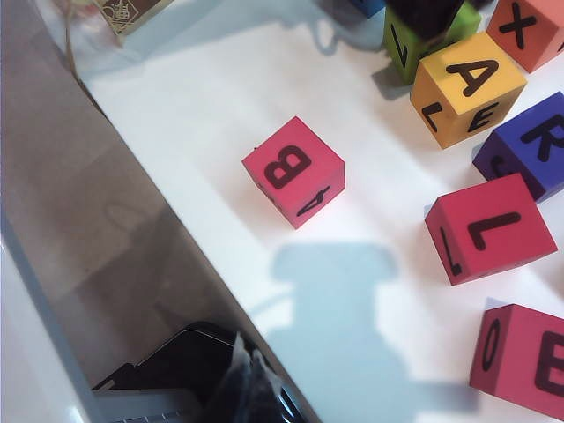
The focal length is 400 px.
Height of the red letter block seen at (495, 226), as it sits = 50 mm.
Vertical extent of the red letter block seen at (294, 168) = 50 mm.
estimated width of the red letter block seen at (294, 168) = 52 mm.
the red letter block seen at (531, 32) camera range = 291 mm.
